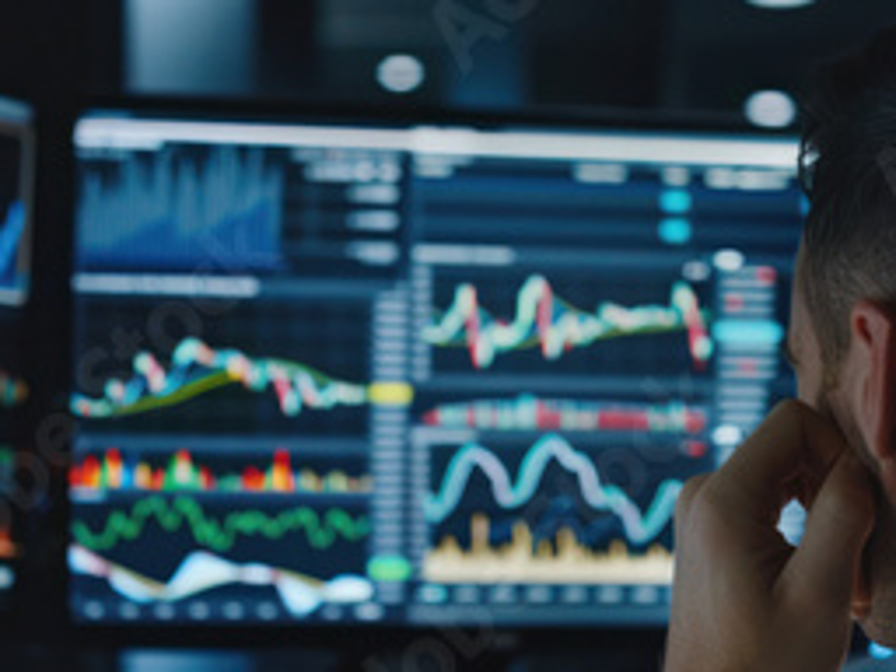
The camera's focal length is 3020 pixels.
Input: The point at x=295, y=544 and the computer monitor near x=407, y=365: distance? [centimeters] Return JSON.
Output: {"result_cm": 14.3}
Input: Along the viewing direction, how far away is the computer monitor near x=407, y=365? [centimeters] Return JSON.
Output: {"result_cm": 204.0}
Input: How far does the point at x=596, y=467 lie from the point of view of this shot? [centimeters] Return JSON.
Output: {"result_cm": 206.7}
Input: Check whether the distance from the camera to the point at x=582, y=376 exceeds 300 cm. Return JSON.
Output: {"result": false}
